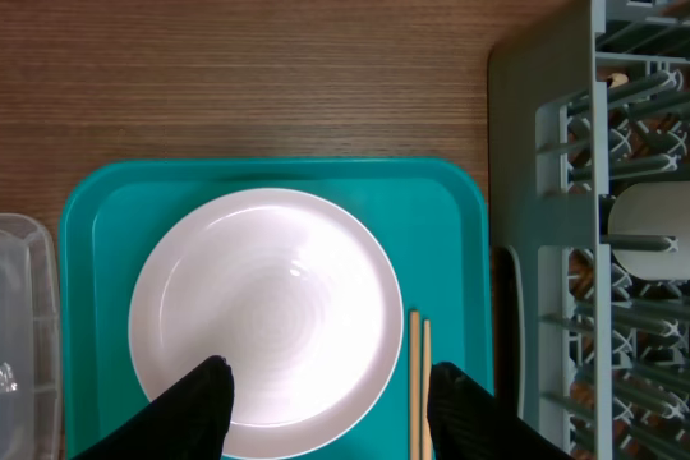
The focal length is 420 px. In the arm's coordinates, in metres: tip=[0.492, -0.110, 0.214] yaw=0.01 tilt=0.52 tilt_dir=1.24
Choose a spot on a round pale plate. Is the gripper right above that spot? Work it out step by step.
Round pale plate: at (267, 288)
Where the gripper would land: (276, 285)
Gap right in the picture ≈ -0.006 m
Gap up in the picture ≈ -0.002 m
Picture right, in the arm's axes = (cos(yaw), sin(yaw)) = (cos(0.01), sin(0.01)) = (1.000, 0.010)
Picture up, in the arm's axes = (-sin(yaw), cos(yaw)) = (-0.010, 1.000)
Move = gap right × picture right + gap up × picture up = -0.006 × (1.000, 0.010) + (-0.002) × (-0.010, 1.000) = (-0.006, -0.002) m
Goal = tip + move = (0.492, -0.110) + (-0.006, -0.002) = (0.486, -0.112) m
Length of the move = √((-0.006)² + (-0.002)²) = 0.006 m
Lined up (within 0.02 m)? 0.006 < 0.02, so yes
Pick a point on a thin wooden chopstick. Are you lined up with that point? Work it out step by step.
Thin wooden chopstick: at (426, 327)
Where the gripper would land: (276, 285)
Gap right in the picture ≈ 0.114 m
Gap up in the picture ≈ -0.034 m
Picture right, in the arm's axes = (cos(yaw), sin(yaw)) = (cos(0.01), sin(0.01)) = (1.000, 0.010)
Picture up, in the arm's axes = (-sin(yaw), cos(yaw)) = (-0.010, 1.000)
Move = gap right × picture right + gap up × picture up = 0.114 × (1.000, 0.010) + (-0.034) × (-0.010, 1.000) = (0.114, -0.033) m
Goal = tip + move = (0.492, -0.110) + (0.114, -0.033) = (0.606, -0.143) m
Length of the move = √(0.114² + (-0.033)²) = 0.119 m
Lined up (within 0.02 m)? 0.119 ≥ 0.02, so no
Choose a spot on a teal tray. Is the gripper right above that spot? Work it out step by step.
Teal tray: at (414, 198)
Where the gripper would land: (276, 285)
Gap right in the picture ≈ 0.105 m
Gap up in the picture ≈ 0.065 m
Picture right, in the arm's axes = (cos(yaw), sin(yaw)) = (cos(0.01), sin(0.01)) = (1.000, 0.010)
Picture up, in the arm's axes = (-sin(yaw), cos(yaw)) = (-0.010, 1.000)
Move = gap right × picture right + gap up × picture up = 0.105 × (1.000, 0.010) + 0.065 × (-0.010, 1.000) = (0.104, 0.066) m
Goal = tip + move = (0.492, -0.110) + (0.104, 0.066) = (0.596, -0.044) m
Length of the move = √(0.104² + 0.066²) = 0.123 m
Lined up (within 0.02 m)? 0.123 ≥ 0.02, so no
